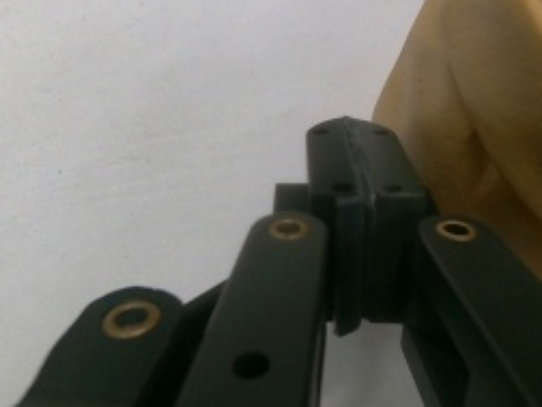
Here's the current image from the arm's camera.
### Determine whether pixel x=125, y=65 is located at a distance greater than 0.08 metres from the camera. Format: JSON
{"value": true}

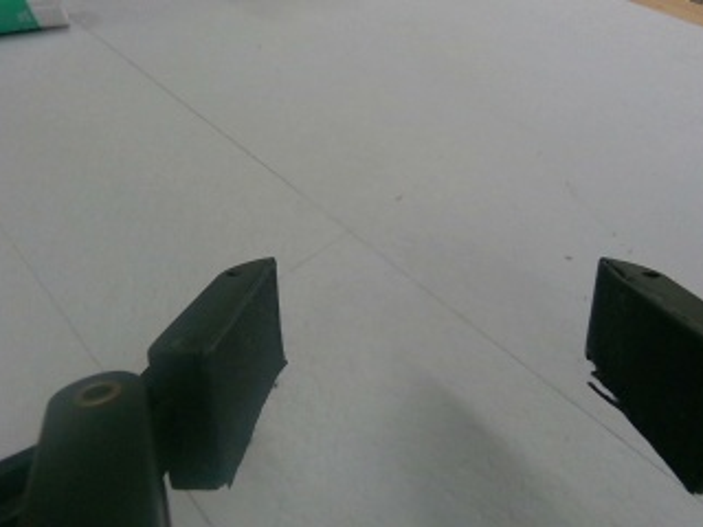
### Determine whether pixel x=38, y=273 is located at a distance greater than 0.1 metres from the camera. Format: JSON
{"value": true}

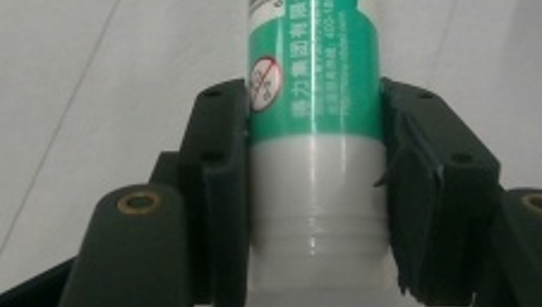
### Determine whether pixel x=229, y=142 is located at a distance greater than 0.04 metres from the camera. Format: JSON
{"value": true}

